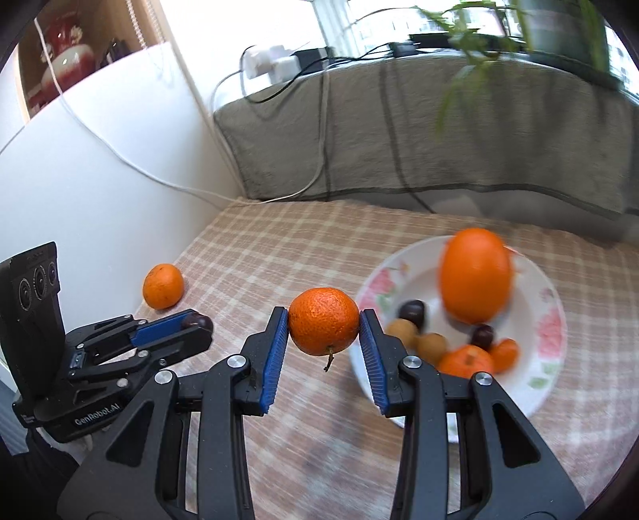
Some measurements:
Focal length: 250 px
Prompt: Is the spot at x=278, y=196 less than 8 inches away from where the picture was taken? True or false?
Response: False.

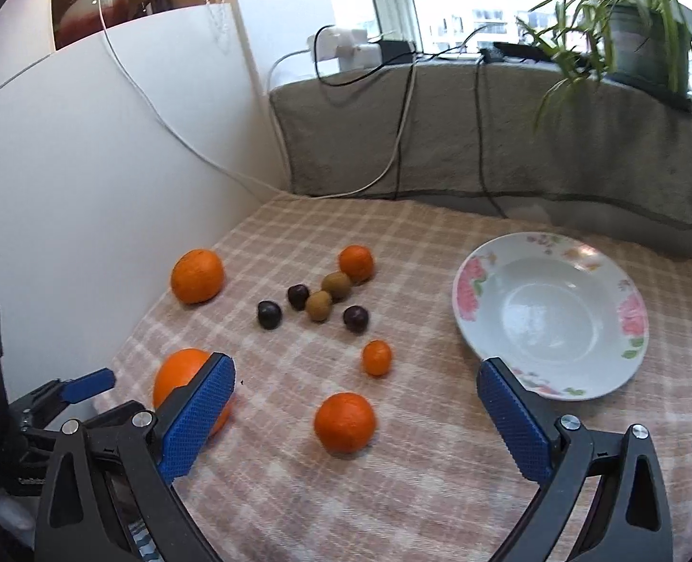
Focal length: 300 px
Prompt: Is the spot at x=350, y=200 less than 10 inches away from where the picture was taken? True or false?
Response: False.

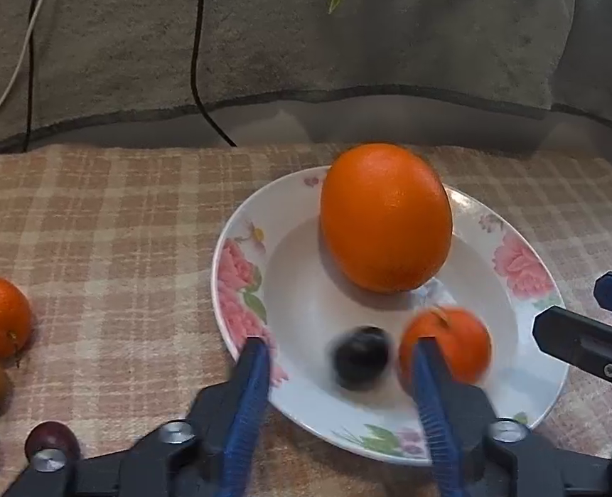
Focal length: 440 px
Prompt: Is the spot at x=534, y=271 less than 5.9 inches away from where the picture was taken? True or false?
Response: False.

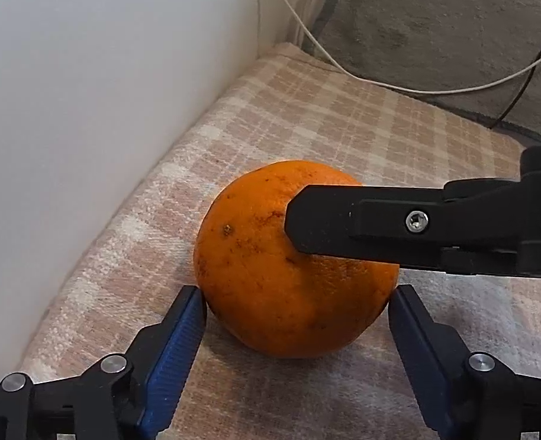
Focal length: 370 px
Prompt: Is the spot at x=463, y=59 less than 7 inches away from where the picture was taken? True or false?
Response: False.

